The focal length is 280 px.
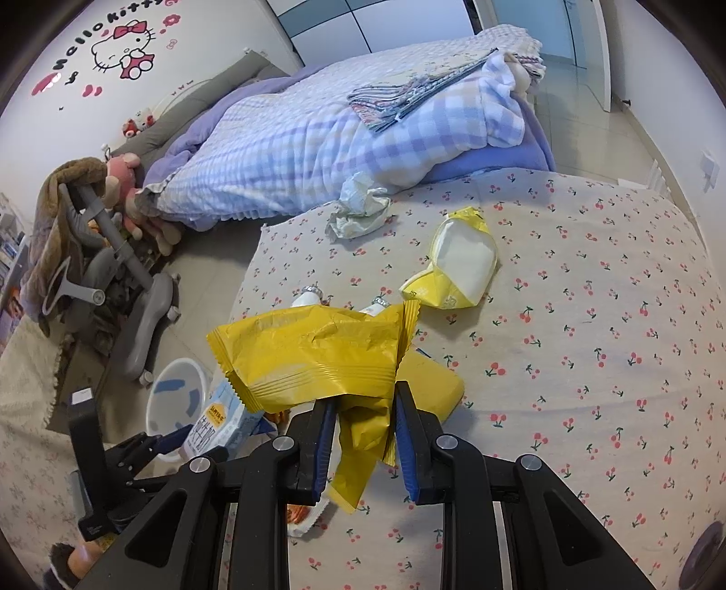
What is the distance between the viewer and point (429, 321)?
0.271 metres

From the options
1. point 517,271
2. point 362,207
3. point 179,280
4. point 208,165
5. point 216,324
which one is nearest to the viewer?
point 517,271

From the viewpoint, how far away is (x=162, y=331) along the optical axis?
105.9 centimetres

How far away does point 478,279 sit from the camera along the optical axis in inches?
9.65

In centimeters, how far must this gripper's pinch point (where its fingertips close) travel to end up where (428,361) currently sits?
7.3

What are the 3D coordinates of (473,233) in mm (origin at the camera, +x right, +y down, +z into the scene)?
(105, -84, 248)

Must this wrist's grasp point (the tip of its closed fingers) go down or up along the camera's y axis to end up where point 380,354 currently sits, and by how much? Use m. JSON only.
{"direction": "up", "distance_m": 0.022}

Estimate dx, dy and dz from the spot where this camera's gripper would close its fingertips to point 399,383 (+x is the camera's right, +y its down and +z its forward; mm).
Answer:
(13, -10, -13)

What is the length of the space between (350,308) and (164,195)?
4.086ft

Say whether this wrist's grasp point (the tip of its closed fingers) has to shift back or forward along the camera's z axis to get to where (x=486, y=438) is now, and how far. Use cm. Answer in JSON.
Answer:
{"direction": "forward", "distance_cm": 7.0}

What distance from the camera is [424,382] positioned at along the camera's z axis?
18.2 centimetres

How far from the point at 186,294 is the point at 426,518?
131.7 centimetres

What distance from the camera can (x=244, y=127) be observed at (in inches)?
31.07

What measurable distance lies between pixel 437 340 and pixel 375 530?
0.183m

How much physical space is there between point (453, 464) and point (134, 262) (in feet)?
4.905

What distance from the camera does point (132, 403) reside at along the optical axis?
0.914 m

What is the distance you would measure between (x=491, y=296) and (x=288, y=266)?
0.278 metres

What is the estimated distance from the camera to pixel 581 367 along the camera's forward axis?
193 millimetres

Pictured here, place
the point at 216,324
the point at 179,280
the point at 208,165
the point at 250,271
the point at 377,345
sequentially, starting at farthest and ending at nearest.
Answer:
the point at 179,280 → the point at 216,324 → the point at 208,165 → the point at 250,271 → the point at 377,345

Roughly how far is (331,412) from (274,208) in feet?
1.988

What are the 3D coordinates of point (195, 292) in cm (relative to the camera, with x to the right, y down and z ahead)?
(-75.6, -12.4, 108.4)

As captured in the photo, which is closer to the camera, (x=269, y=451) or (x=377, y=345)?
(x=269, y=451)

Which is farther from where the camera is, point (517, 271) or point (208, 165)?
point (208, 165)

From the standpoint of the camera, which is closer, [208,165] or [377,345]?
[377,345]

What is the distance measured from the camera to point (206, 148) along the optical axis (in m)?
0.916

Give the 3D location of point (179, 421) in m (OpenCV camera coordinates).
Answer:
(-0.373, 0.203, 0.444)

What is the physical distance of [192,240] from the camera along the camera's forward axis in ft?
4.606
